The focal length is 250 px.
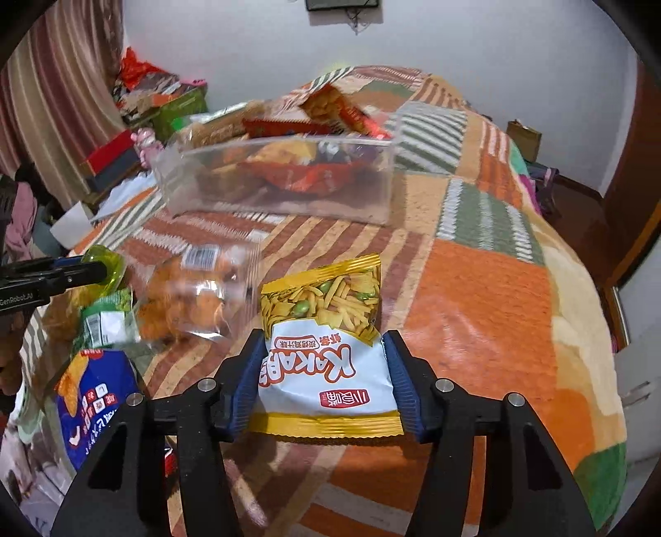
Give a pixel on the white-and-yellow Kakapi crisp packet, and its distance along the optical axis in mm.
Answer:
(326,355), 99 mm

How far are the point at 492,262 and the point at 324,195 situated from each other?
0.142 meters

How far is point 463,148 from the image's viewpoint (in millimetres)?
315

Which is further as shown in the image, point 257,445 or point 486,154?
point 486,154

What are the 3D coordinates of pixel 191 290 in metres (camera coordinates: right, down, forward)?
(-0.079, 0.010, 0.139)

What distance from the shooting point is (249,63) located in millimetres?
1176

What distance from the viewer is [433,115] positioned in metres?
0.343

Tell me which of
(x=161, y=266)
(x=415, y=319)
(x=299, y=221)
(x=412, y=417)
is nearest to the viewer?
(x=412, y=417)

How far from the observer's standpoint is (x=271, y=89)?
131.7 centimetres

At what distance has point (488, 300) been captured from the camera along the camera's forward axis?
0.450ft

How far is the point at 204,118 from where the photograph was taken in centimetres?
21.6

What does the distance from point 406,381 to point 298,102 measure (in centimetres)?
52.3

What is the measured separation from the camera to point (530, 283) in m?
0.139

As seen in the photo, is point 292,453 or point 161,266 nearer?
point 292,453

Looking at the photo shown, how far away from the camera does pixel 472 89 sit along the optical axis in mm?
1001

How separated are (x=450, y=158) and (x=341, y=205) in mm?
224

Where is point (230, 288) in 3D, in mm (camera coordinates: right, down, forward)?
(-55, 8, 146)

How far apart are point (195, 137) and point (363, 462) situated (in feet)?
0.946
